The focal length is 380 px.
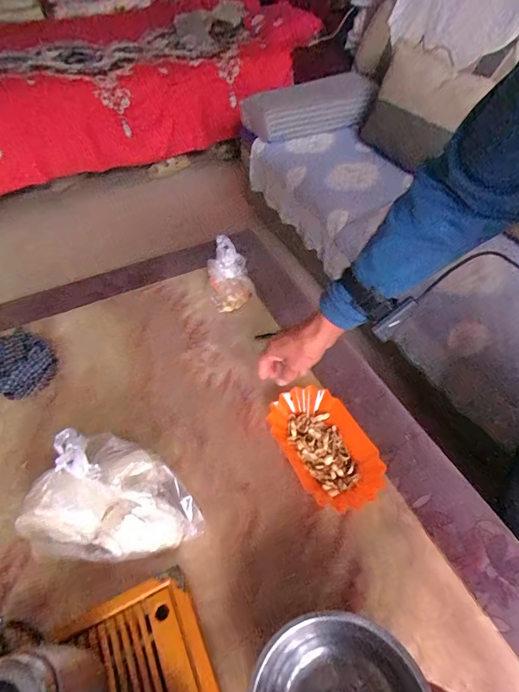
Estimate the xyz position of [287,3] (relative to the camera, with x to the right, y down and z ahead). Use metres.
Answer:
(0.130, -1.584, 1.788)

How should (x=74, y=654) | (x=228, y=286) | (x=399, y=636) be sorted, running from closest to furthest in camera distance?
(x=74, y=654), (x=399, y=636), (x=228, y=286)

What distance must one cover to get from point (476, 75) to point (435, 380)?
101.4 cm

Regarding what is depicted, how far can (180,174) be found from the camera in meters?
2.19

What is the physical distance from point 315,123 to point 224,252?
3.241ft

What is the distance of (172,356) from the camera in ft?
2.52

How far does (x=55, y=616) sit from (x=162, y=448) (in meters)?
0.26

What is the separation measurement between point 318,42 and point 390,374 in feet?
5.79

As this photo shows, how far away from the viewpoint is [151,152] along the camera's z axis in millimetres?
2148

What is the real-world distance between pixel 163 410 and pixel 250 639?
1.229ft

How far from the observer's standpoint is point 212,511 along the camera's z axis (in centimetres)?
57.4

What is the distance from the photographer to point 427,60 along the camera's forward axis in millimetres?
1266

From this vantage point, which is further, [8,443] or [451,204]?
[8,443]

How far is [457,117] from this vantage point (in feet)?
4.10

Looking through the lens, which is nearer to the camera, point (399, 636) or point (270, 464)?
point (399, 636)

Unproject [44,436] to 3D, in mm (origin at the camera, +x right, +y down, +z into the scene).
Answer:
(-376, 158, 652)

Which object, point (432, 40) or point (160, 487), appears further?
point (432, 40)

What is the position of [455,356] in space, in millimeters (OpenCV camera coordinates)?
(458, 25, 881)

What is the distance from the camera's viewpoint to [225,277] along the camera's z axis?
0.81 meters

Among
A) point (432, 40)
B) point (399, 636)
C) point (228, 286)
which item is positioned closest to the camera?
point (399, 636)

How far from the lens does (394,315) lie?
1.710 ft

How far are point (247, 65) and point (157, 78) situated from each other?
0.43 meters

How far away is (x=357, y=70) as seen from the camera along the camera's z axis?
147.2 cm
